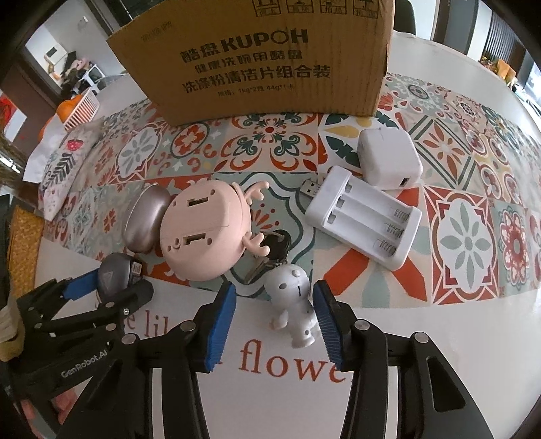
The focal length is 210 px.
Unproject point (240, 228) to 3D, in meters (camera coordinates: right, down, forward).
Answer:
(-0.020, -0.002, 0.122)

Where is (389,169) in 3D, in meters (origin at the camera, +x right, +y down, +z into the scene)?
(0.078, -0.042, 0.120)

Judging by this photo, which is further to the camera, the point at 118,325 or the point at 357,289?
the point at 357,289

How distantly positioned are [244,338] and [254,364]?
0.068 ft

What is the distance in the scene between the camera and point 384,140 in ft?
0.41

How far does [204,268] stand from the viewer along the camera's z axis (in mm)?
118

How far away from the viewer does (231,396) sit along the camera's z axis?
0.12 meters

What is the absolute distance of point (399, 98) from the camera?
17.2 cm

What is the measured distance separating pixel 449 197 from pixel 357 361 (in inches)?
6.31

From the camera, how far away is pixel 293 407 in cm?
10.9

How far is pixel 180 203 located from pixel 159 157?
11.5 cm

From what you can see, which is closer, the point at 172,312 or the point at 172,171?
the point at 172,312

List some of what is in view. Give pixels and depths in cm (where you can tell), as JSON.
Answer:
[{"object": "cardboard box", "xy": [264, 61], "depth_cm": 12.4}, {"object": "white battery charger", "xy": [363, 218], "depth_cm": 13.3}, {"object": "woven mat", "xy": [24, 247]}, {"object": "white cube adapter", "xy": [389, 159], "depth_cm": 12.1}, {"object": "small white figurine keychain", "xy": [294, 304], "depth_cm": 11.1}]

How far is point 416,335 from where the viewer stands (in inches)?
2.51

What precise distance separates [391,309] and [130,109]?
481 mm

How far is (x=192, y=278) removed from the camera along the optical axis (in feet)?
0.41

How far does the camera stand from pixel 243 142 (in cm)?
18.1
